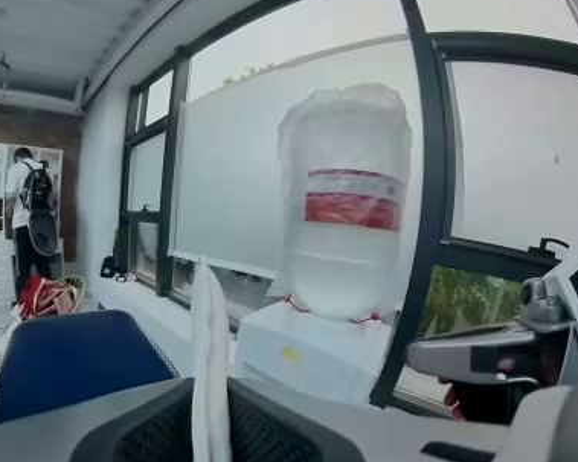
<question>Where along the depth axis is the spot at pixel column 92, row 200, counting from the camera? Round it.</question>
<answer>Around 205 centimetres.</answer>
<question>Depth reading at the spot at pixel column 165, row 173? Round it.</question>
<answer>Around 171 centimetres.</answer>
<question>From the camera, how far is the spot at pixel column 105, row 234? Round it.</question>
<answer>Around 202 centimetres.</answer>
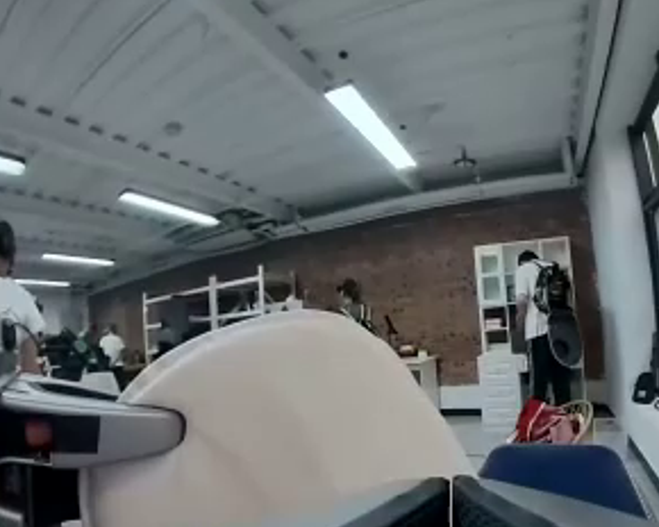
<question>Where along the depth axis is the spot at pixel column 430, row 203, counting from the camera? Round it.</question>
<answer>Around 386 centimetres.</answer>
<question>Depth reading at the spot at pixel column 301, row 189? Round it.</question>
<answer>Around 463 centimetres.</answer>
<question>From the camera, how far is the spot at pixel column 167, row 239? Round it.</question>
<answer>Around 575 centimetres.</answer>
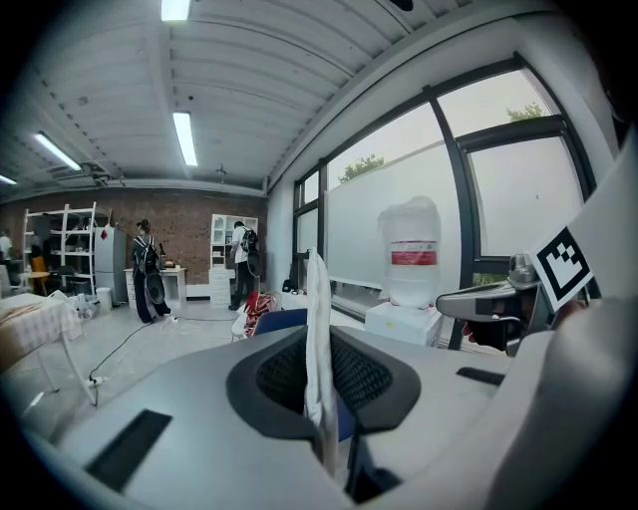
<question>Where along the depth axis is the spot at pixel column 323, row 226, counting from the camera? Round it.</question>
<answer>Around 223 centimetres.</answer>
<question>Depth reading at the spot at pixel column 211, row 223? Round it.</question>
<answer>Around 292 centimetres.</answer>
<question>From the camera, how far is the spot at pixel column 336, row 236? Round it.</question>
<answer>Around 208 centimetres.</answer>
